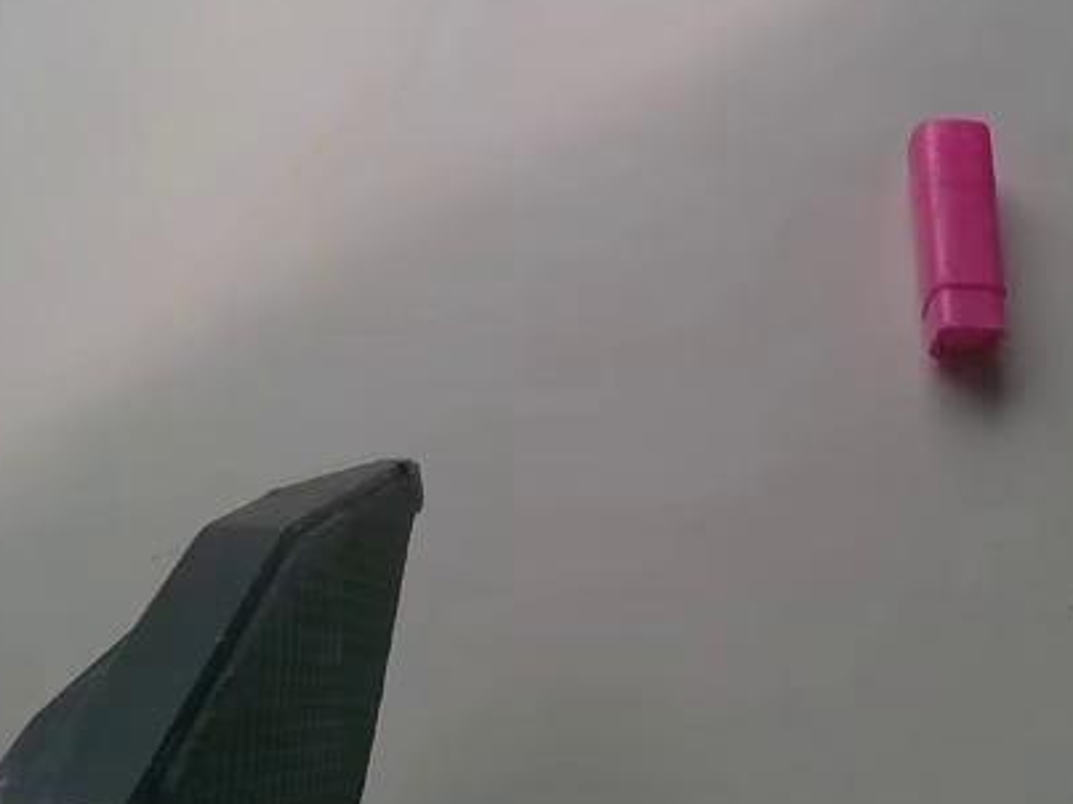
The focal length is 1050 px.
<question>I want to know how far the bright pink cap is from the camera.</question>
<answer>The depth is 138 millimetres.</answer>
<question>Determine the physical width of the bright pink cap.</question>
<answer>roughly 10 millimetres</answer>
